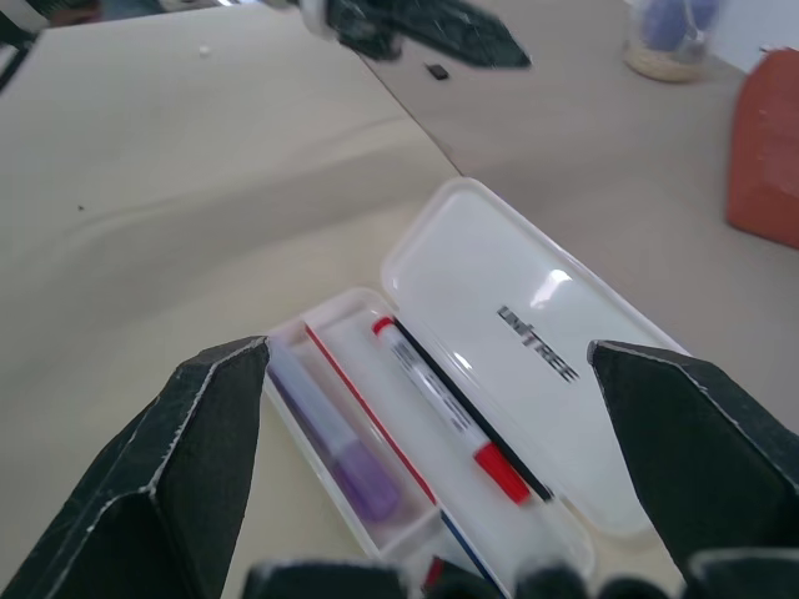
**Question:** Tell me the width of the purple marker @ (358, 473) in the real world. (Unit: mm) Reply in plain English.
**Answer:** The purple marker @ (358, 473): about 21mm.

